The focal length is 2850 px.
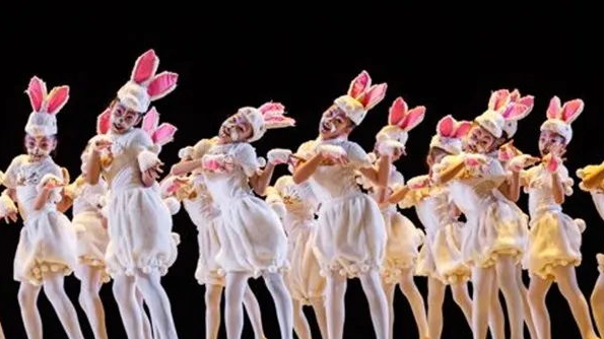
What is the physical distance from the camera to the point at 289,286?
1712 cm

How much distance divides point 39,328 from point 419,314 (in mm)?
2798

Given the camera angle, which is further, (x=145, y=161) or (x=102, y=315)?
(x=102, y=315)

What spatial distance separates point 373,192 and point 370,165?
2108 mm

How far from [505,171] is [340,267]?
1430 millimetres

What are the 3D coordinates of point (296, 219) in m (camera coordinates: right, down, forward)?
(-0.03, 0.30, 17.26)

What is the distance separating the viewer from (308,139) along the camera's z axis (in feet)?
70.6

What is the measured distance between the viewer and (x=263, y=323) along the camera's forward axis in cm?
2196

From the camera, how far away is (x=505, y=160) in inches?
641

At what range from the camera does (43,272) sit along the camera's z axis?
605 inches

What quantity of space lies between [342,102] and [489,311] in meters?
2.16

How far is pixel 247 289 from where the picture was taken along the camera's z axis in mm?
16700

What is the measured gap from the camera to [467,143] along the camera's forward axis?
15856mm

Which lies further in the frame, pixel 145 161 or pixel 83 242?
pixel 83 242

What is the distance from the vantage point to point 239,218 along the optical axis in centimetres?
1434

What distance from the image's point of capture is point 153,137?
50.2ft

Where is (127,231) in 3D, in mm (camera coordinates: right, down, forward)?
(-848, 303, 13863)

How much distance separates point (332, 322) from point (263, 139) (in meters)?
6.71

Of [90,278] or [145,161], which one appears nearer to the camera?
[145,161]

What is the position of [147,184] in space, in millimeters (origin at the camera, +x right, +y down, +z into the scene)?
(-751, 72, 13880)

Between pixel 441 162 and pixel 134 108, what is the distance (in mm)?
2481
